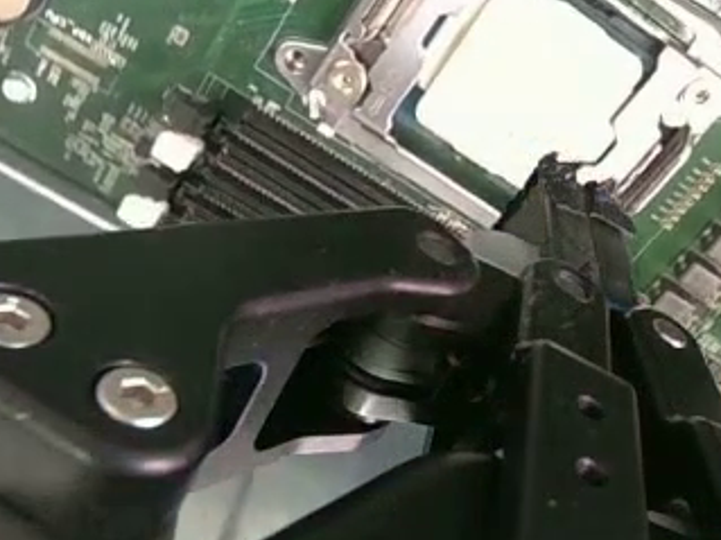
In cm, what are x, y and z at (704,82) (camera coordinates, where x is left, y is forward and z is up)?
(-7.9, 19.8, 4.3)

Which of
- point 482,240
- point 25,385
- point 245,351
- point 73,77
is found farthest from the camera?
point 73,77

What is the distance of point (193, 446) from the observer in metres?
0.071

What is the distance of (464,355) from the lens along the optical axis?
112 millimetres

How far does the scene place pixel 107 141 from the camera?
239 millimetres

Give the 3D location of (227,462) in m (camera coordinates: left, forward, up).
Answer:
(0.013, 0.096, -0.020)

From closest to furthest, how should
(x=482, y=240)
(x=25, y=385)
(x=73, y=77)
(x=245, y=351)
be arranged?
1. (x=25, y=385)
2. (x=245, y=351)
3. (x=482, y=240)
4. (x=73, y=77)

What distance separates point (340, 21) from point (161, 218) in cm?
6.6

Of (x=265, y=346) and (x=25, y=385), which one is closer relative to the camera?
(x=25, y=385)

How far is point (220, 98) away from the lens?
22.7 centimetres

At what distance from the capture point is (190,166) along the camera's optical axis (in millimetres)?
223

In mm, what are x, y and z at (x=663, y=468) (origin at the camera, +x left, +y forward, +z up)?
(-35, 99, -23)

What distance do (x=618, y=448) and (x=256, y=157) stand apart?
0.160m

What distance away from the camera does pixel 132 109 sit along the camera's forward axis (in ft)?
0.765

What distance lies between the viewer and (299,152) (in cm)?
22.9

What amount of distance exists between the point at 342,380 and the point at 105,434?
0.043 meters

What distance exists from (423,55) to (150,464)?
0.153 meters

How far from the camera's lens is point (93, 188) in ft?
0.810

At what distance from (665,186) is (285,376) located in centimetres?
15.0

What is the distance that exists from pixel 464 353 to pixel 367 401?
0.044 ft

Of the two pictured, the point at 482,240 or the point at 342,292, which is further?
the point at 482,240

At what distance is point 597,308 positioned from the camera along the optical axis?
117mm
